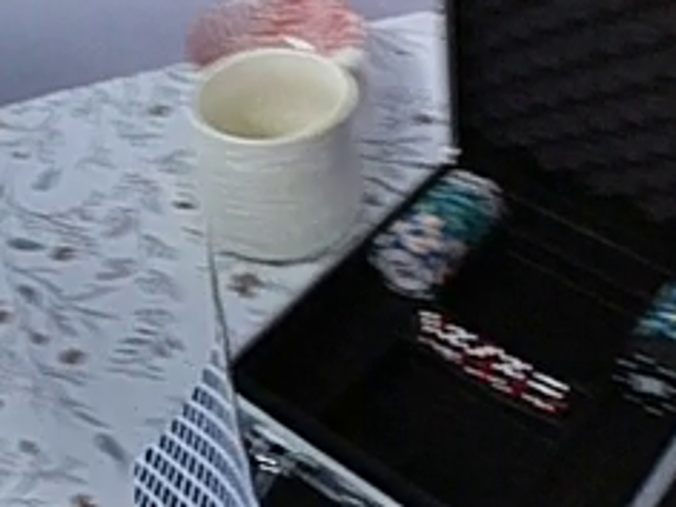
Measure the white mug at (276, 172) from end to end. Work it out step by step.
True span ~ 12.2 cm
Edges: (276, 50), (276, 262)
Span in pixels = 262 - 50 = 212 px
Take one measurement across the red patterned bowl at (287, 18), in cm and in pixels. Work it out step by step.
True span ~ 11.4 cm
Edges: (193, 26), (365, 29)
Span in pixels = sqrt((365 - 193)**2 + (29 - 26)**2) = 172 px
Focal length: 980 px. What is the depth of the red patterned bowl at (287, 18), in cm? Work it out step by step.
Depth = focal length * true span / span in pixels = 980 * 11.4 / 172 = 65.0 cm
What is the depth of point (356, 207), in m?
0.558
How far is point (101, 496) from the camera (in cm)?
45.5
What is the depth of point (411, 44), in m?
0.703
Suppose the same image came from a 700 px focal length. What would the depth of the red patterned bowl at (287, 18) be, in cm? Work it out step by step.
Depth = focal length * true span / span in pixels = 700 * 11.4 / 172 = 46.4 cm
